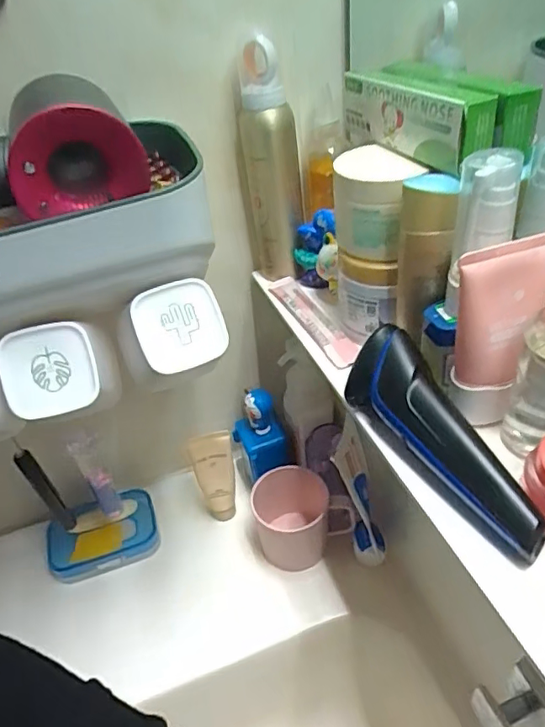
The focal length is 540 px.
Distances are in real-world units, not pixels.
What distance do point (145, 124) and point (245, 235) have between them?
0.133 m

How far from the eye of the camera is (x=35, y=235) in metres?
0.301

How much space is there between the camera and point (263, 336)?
1.914 ft

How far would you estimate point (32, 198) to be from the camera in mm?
315

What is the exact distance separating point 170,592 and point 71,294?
377 millimetres

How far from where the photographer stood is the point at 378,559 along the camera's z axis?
0.550 m

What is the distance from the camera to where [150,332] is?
1.174 ft

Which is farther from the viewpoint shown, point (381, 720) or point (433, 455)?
point (381, 720)

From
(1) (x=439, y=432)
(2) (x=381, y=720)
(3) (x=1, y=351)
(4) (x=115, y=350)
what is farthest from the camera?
(2) (x=381, y=720)

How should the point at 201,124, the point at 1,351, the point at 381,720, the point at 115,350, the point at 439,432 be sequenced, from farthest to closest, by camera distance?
1. the point at 381,720
2. the point at 201,124
3. the point at 115,350
4. the point at 1,351
5. the point at 439,432

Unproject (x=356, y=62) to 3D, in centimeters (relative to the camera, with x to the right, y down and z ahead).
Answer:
(6.8, -24.3, 44.0)

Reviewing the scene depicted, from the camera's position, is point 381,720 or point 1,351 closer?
point 1,351

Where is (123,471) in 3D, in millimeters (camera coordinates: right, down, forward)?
(-188, 136, 685)

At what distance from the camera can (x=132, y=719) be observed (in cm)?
33.5

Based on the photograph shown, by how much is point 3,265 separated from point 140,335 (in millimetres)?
91

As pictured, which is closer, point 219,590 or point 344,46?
point 344,46

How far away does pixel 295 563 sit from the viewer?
1.776 ft

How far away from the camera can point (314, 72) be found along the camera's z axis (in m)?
0.426

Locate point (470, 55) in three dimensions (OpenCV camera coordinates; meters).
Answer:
(0.161, -0.250, 0.443)

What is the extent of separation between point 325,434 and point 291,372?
0.075 meters

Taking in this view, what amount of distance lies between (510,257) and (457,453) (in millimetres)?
107

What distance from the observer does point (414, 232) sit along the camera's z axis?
336 millimetres

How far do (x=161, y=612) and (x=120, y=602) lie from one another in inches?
1.78
